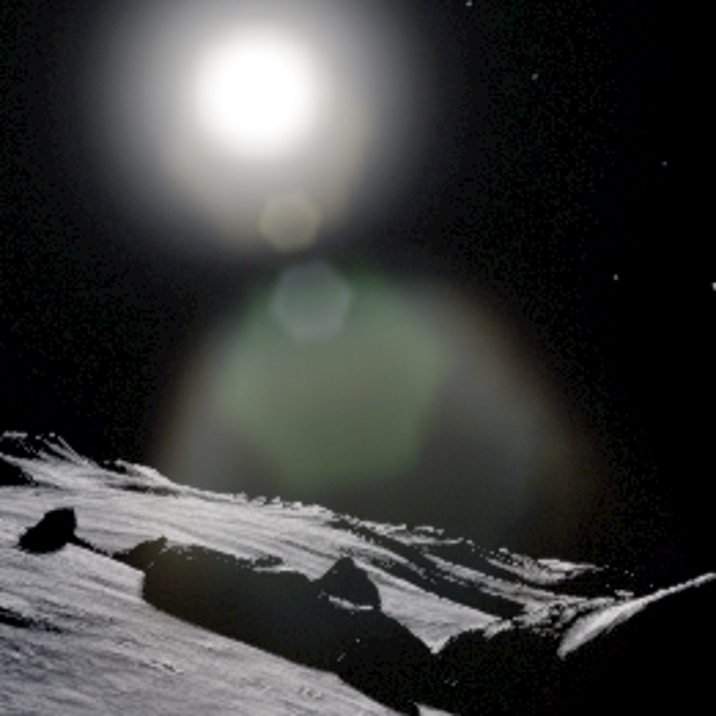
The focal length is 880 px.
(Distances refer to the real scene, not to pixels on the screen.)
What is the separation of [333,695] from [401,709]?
8.42 ft

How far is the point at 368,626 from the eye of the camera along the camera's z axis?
1197 inches

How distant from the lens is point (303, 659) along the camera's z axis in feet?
87.4

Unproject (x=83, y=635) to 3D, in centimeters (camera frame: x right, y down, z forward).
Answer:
(-601, 593, 1936)

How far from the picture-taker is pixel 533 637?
2952cm

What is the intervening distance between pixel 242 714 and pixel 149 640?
5186mm

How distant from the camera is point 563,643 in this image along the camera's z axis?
2854 cm

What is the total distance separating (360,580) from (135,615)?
105 feet

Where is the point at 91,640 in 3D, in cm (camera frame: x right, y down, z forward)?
(-572, 593, 1901)

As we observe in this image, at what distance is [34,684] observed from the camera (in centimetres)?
1487

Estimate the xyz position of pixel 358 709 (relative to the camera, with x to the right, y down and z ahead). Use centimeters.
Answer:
(-12, 722, 1924)

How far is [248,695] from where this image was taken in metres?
17.9

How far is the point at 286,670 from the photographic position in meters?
21.4

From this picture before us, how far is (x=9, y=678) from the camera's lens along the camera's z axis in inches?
584

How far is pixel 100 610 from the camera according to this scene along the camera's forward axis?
22.7 meters

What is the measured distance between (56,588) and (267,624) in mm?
7711
